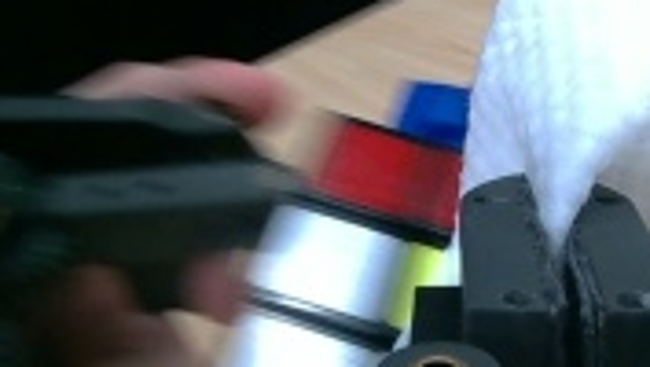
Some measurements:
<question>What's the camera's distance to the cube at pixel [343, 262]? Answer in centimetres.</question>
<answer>11.5</answer>
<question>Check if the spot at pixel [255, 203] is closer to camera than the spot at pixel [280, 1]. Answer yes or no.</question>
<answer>Yes.</answer>
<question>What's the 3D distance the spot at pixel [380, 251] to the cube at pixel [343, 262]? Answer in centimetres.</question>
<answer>0.6</answer>
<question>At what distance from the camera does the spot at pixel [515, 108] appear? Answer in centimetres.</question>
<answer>10.8</answer>
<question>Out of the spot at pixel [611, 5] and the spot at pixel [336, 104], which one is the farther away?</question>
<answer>spot at pixel [336, 104]</answer>
